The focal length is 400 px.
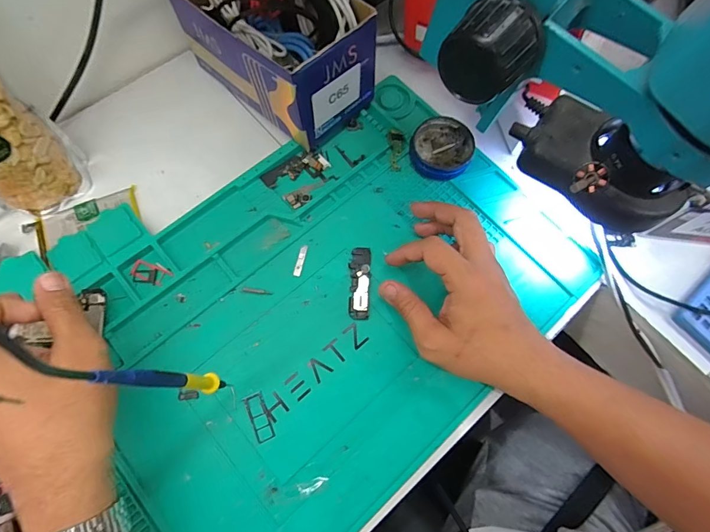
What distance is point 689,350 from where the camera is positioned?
36.0 cm

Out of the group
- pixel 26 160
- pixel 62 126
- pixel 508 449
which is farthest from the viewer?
pixel 508 449

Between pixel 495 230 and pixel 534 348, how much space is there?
0.440 feet

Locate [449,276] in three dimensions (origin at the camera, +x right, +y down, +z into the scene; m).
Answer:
(0.072, 0.008, 0.303)

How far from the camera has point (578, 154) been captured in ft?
0.96

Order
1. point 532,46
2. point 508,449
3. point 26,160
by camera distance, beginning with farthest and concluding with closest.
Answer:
point 508,449 → point 26,160 → point 532,46

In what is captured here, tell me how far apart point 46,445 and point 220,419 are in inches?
4.79

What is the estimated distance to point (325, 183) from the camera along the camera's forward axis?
400 mm

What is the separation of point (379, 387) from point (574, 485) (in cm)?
30.3

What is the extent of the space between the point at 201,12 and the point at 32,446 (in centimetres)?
35.1

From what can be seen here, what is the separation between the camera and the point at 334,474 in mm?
313

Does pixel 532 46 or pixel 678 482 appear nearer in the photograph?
pixel 532 46

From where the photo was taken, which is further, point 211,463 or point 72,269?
point 72,269

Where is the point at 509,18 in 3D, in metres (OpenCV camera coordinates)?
(0.086, -0.138, 0.223)

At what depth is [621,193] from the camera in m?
0.28

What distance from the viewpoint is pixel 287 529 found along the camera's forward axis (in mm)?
298

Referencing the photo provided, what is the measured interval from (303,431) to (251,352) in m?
0.08

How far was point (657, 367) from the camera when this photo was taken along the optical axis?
0.37m

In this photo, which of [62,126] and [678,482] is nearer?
[678,482]

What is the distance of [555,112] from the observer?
1.015ft

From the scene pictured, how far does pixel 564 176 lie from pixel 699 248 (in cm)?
21.8

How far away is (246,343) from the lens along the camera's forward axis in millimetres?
343

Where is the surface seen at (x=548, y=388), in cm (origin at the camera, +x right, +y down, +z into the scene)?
(14.0, 8.8, 28.8)
